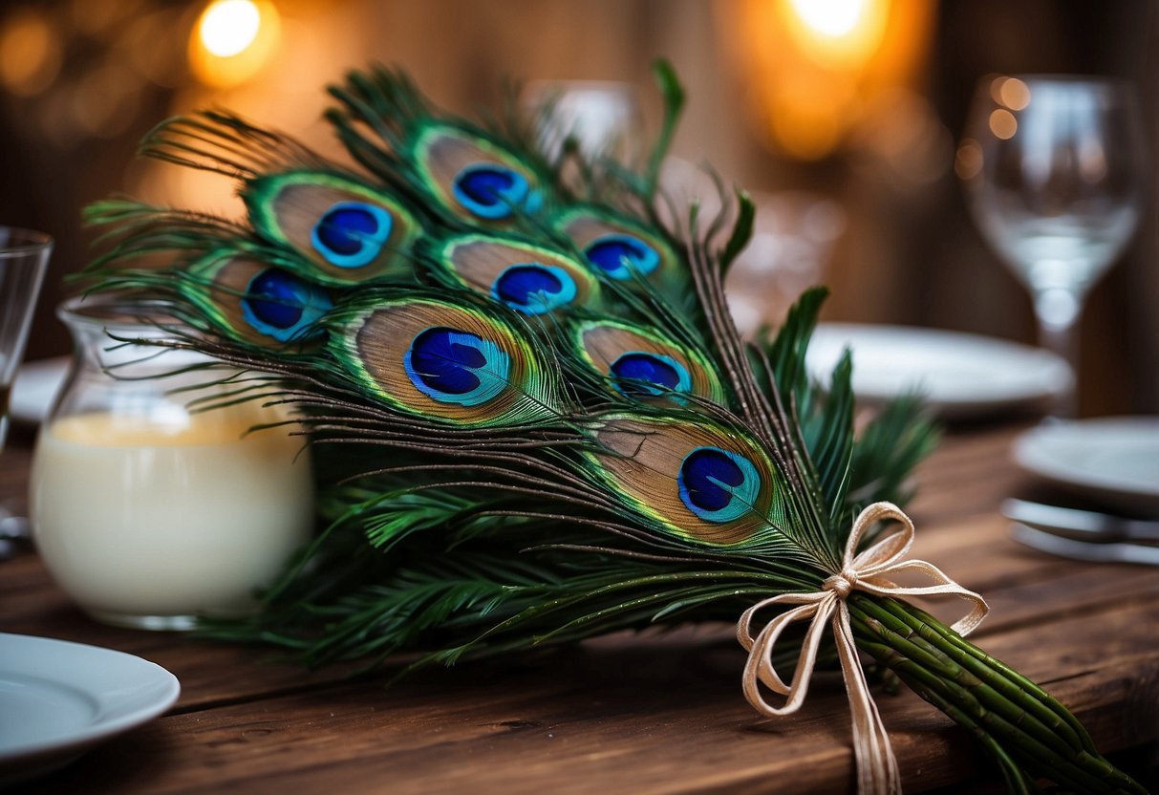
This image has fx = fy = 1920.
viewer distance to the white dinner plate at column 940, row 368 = 112.5 cm.
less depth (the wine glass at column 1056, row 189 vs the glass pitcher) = The glass pitcher.
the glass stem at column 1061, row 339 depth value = 102.2 cm.
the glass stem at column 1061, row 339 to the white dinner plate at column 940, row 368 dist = 11.3 cm.
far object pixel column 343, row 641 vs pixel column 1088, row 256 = Pixel column 1088, row 256.
